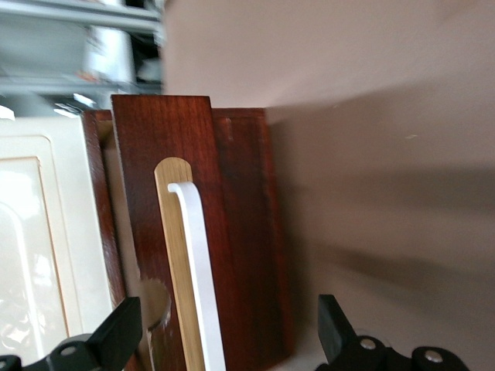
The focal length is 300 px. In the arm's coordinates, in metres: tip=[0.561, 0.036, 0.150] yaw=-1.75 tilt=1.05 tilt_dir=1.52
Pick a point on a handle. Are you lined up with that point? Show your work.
Handle: at (203, 270)
Spot straight below the gripper: (391, 230)
Offset right in the picture ≈ -0.051 m
Offset up in the picture ≈ -0.019 m
Picture right, in the arm's axes = (cos(yaw), sin(yaw)) = (cos(-1.75), sin(-1.75)) = (-0.178, -0.984)
Picture up, in the arm's axes = (-sin(yaw), cos(yaw)) = (0.984, -0.178)
Move = offset right × picture right + offset up × picture up = -0.051 × (-0.178, -0.984) + (-0.019) × (0.984, -0.178) = (-0.010, 0.054) m
Target = tip + move = (0.561, 0.036) + (-0.010, 0.054) = (0.551, 0.090) m
Length of the move = √((-0.010)² + 0.054²) = 0.055 m
Lined up (within 0.02 m)? 0.055 ≥ 0.02, so no
